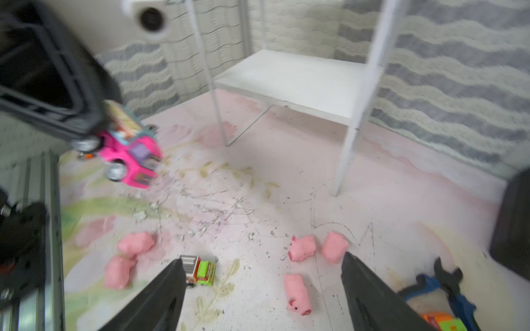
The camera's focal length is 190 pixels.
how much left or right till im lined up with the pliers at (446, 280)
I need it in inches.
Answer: 10 in right to line up with the pliers at (446, 280).
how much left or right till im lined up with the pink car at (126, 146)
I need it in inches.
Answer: 3 in left to line up with the pink car at (126, 146).
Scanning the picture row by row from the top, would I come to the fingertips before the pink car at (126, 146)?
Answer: No.
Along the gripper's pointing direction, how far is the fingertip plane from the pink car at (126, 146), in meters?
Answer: I'd say 0.04 m.
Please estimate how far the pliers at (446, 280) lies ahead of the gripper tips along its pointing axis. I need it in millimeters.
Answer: The pliers at (446, 280): 94 mm.
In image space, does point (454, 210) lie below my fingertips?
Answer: No.
